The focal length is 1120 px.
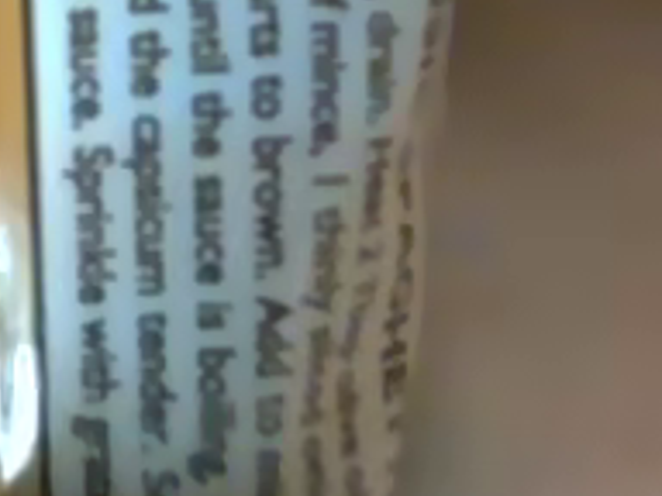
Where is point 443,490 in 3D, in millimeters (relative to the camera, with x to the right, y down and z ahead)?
(15, 35, 177)

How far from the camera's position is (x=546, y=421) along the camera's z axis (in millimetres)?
177

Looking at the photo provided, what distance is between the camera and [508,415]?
0.176m

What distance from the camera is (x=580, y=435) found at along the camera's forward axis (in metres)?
0.178

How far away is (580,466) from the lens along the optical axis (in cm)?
17.9

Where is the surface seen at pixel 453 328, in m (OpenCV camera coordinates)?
(0.016, 0.011, 0.173)

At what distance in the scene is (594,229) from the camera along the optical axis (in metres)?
0.174

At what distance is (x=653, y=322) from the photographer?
6.96 inches

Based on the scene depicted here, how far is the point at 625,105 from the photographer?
171 mm

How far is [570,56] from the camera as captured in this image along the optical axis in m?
0.169

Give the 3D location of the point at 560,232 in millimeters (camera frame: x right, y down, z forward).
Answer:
(31, -3, 173)

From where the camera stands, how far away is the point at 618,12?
0.169 meters
